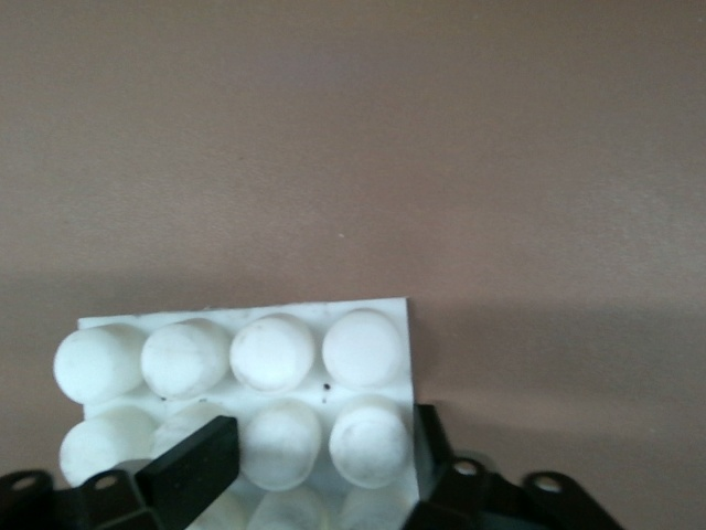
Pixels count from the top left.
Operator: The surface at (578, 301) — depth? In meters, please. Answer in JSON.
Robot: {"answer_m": 0.158}
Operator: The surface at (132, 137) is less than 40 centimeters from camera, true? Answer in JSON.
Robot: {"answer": true}
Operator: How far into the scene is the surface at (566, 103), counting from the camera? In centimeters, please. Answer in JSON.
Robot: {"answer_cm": 16.0}
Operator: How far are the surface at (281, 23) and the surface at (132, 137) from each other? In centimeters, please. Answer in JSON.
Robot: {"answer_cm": 7.5}
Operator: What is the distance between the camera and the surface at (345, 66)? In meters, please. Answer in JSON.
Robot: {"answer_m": 0.165}
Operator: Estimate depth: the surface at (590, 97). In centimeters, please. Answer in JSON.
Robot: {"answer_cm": 15.9}
